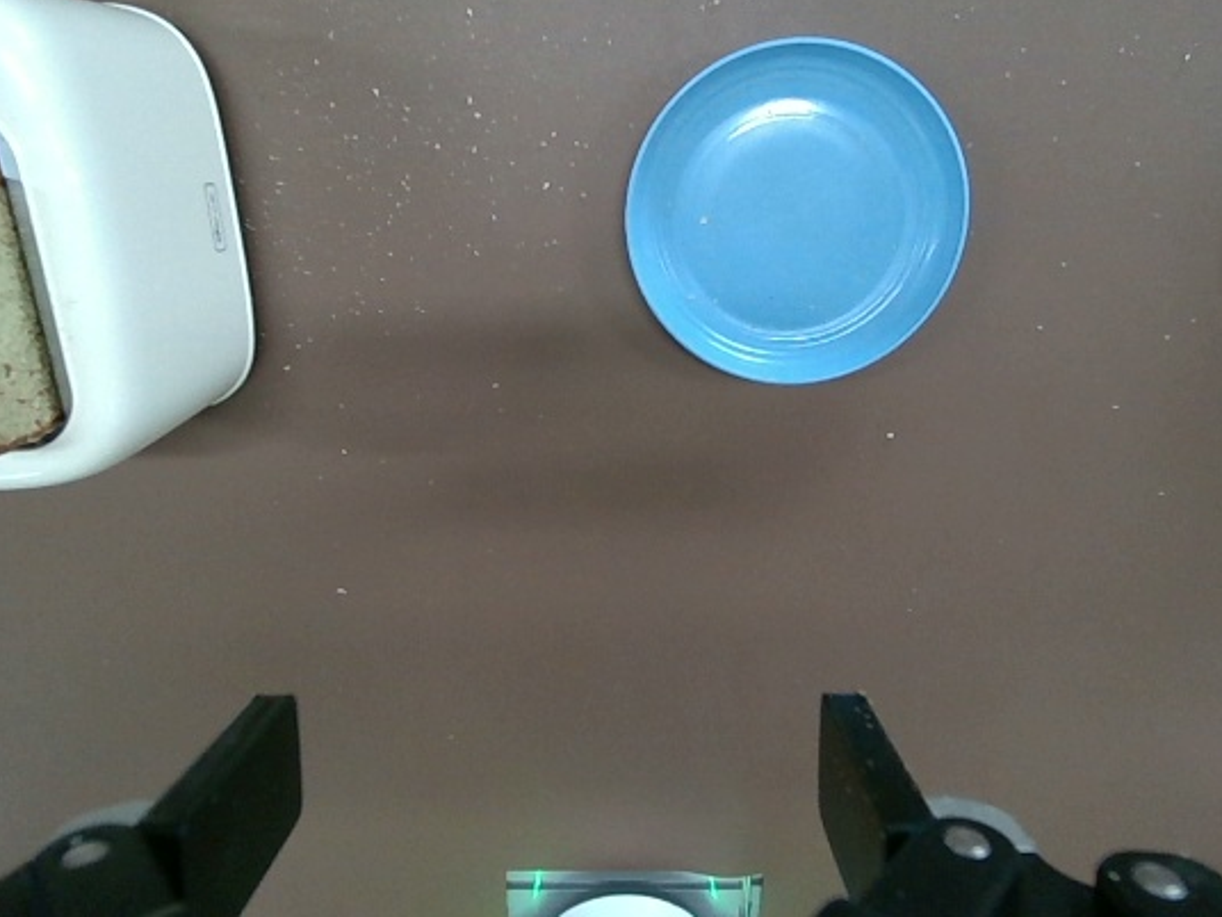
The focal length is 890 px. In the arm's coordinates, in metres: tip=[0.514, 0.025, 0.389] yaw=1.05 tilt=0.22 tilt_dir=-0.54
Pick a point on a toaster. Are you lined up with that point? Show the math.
Toaster: at (76, 94)
Spot straight below the gripper: (602, 287)
Gap right in the picture: about -0.217 m
Gap up in the picture: about 0.117 m
Picture right, in the arm's axes = (cos(yaw), sin(yaw)) = (cos(1.05), sin(1.05)) = (0.498, 0.867)
Picture up, in the arm's axes = (-sin(yaw), cos(yaw)) = (-0.867, 0.498)
Move = gap right * picture right + gap up * picture up = -0.217 * (0.498, 0.867) + 0.117 * (-0.867, 0.498) = (-0.210, -0.130) m
New position = tip + move = (0.514, 0.025) + (-0.210, -0.130) = (0.304, -0.105) m
Distance to move = sqrt((-0.210)^2 + (-0.130)^2) = 0.247 m
Lined up (within 0.02 m)? 0.247 >= 0.02, so no
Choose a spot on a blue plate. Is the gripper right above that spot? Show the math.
Blue plate: at (801, 188)
Spot straight below the gripper: (602, 287)
Gap right in the picture: about 0.118 m
Gap up in the picture: about 0.057 m
Picture right, in the arm's axes = (cos(yaw), sin(yaw)) = (cos(1.05), sin(1.05)) = (0.498, 0.867)
Picture up, in the arm's axes = (-sin(yaw), cos(yaw)) = (-0.867, 0.498)
Move = gap right * picture right + gap up * picture up = 0.118 * (0.498, 0.867) + 0.057 * (-0.867, 0.498) = (0.009, 0.131) m
New position = tip + move = (0.514, 0.025) + (0.009, 0.131) = (0.523, 0.156) m
Distance to move = sqrt(0.009^2 + 0.131^2) = 0.131 m
Lined up (within 0.02 m)? 0.131 >= 0.02, so no
